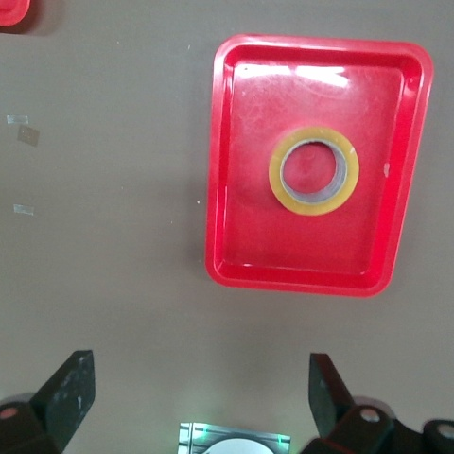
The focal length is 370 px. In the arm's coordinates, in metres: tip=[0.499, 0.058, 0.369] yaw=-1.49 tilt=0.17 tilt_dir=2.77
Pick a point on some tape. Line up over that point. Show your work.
Tape: pixel (307, 203)
Where the gripper would land: (238, 200)
Gap right in the picture ≈ 0.091 m
Gap up in the picture ≈ 0.006 m
Picture right, in the arm's axes = (cos(yaw), sin(yaw)) = (cos(-1.49), sin(-1.49)) = (0.081, -0.997)
Picture up, in the arm's axes = (-sin(yaw), cos(yaw)) = (0.997, 0.081)
Move = gap right · picture right + gap up · picture up = 0.091 · (0.081, -0.997) + 0.006 · (0.997, 0.081) = (0.013, -0.090) m
Target = tip + move = (0.499, 0.058) + (0.013, -0.090) = (0.512, -0.032) m
Distance to move = √(0.013² + (-0.090)²) = 0.091 m
Already lined up (within 0.02 m)? 0.091 ≥ 0.02, so no
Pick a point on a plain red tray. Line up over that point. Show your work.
Plain red tray: pixel (278, 84)
Where the gripper would land: (238, 200)
Gap right in the picture ≈ 0.053 m
Gap up in the picture ≈ 0.154 m
Picture right, in the arm's axes = (cos(yaw), sin(yaw)) = (cos(-1.49), sin(-1.49)) = (0.081, -0.997)
Picture up, in the arm's axes = (-sin(yaw), cos(yaw)) = (0.997, 0.081)
Move = gap right · picture right + gap up · picture up = 0.053 · (0.081, -0.997) + 0.154 · (0.997, 0.081) = (0.158, -0.040) m
Target = tip + move = (0.499, 0.058) + (0.158, -0.040) = (0.657, 0.018) m
Distance to move = √(0.158² + (-0.040)²) = 0.163 m
Already lined up (within 0.02 m)? 0.163 ≥ 0.02, so no
